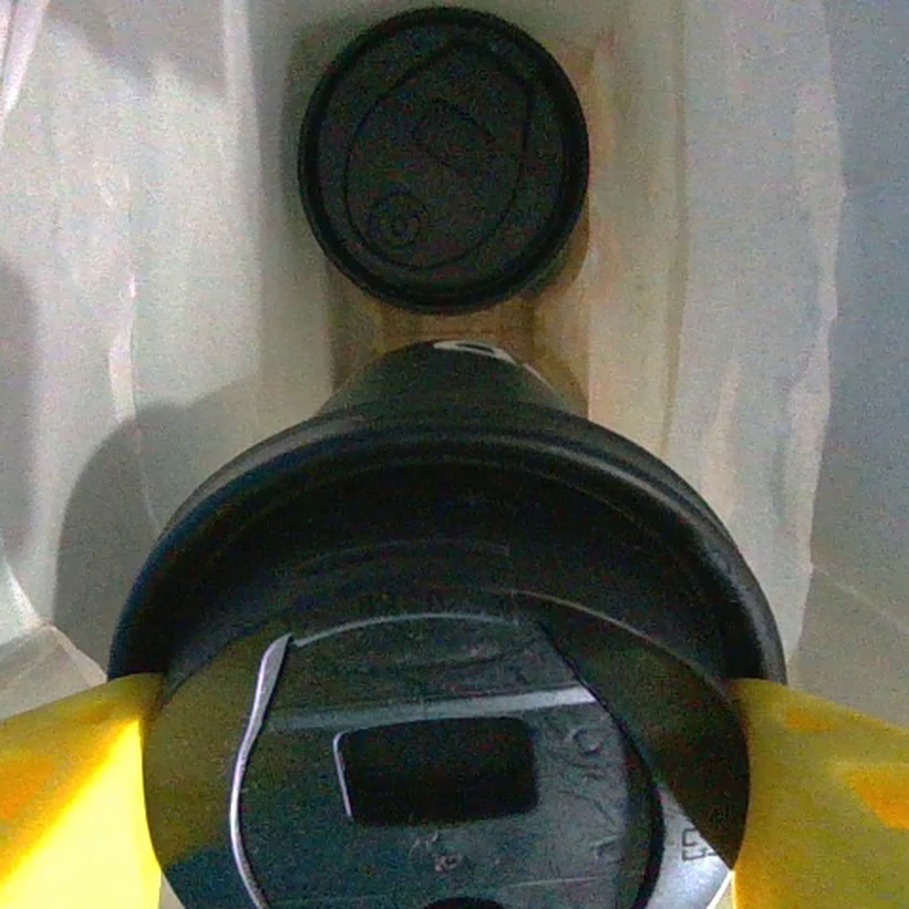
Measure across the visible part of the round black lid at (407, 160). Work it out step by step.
Real size ≈ 8.4 cm
Edges: (300, 160), (588, 160)
Apparent size = 588 − 300 = 288 px
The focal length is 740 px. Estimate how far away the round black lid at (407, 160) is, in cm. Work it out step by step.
Distance from the camera = focal length × real size ÷ apparent size = 740 × 8.4 ÷ 288 = 21.6 cm
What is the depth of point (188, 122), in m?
0.16
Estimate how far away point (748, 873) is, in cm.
8.5
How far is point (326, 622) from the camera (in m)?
0.07
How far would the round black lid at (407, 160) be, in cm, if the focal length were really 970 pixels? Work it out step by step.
Distance from the camera = focal length × real size ÷ apparent size = 970 × 8.4 ÷ 288 = 28.3 cm
